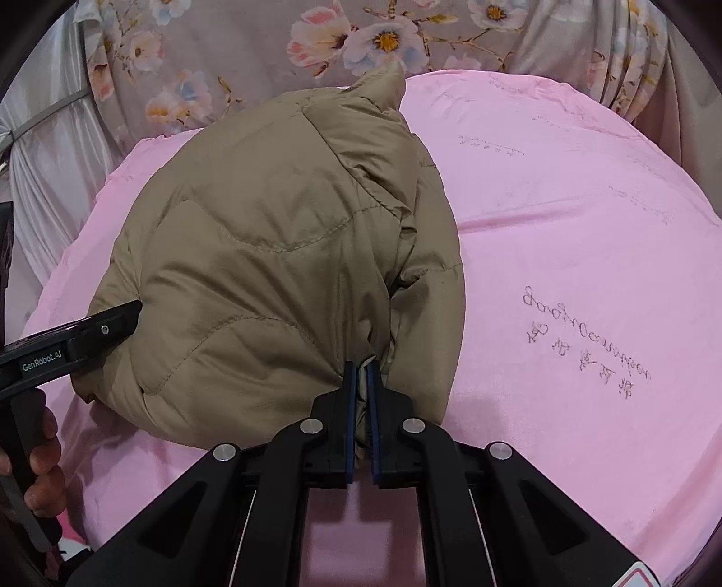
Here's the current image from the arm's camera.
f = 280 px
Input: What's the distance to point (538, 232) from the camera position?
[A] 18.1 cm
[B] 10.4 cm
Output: A
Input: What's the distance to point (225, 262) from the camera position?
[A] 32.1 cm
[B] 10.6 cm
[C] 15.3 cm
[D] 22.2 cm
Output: B
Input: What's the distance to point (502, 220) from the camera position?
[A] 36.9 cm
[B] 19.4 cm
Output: B
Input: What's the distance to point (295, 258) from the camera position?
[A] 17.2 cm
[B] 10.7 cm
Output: B
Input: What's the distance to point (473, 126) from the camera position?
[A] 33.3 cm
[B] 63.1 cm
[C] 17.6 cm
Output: A
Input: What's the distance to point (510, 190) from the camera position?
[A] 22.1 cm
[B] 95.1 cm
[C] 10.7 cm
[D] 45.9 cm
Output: A
